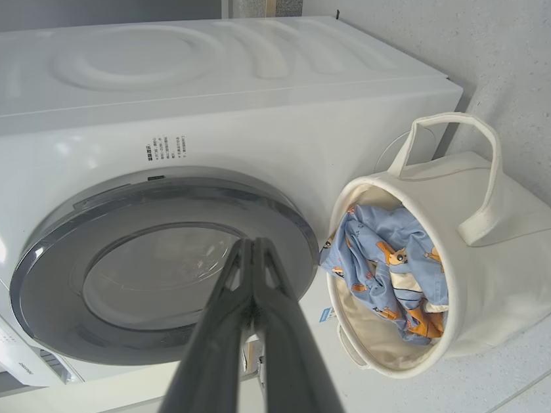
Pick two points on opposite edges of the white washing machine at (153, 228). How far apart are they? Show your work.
True size ≈ 65.6 cm
Endpoints: (139, 24), (163, 361)
Size in the image = √((163 − 139)² + (361 − 24)²) = 338 px
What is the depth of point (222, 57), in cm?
51.0
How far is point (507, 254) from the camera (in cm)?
33.0
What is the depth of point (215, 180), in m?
0.421
